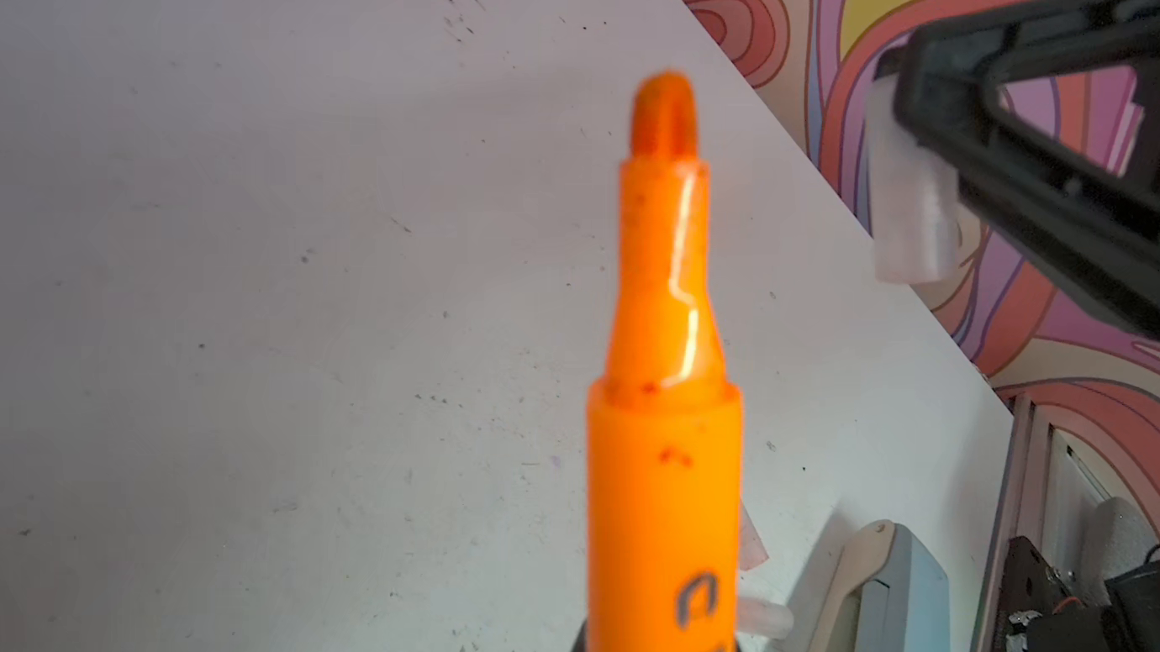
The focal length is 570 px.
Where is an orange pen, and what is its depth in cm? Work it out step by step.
Location: (663, 447)
Edge pixels: (587, 457), (741, 457)
Size in the image = 741 - 587 = 154 px
Real size: about 1.4 cm
Depth = focal length * real size / size in the image = 570 * 1.4 / 154 = 5.2 cm
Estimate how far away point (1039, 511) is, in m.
0.51
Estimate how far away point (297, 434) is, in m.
0.22
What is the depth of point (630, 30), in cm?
51.4
